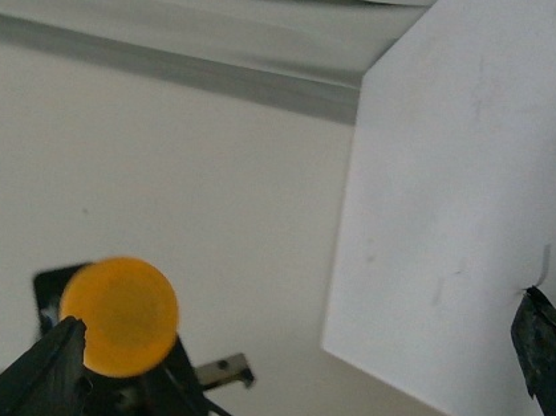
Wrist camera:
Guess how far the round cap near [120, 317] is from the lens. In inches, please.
It's about 7.1 inches away.
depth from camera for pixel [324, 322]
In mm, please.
Roughly 888 millimetres from the viewpoint.
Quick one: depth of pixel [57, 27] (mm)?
Maybe 828 millimetres.
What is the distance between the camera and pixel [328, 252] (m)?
I'd say 0.903 metres.
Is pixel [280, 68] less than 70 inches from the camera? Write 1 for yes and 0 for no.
1
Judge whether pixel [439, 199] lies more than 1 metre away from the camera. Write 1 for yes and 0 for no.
0
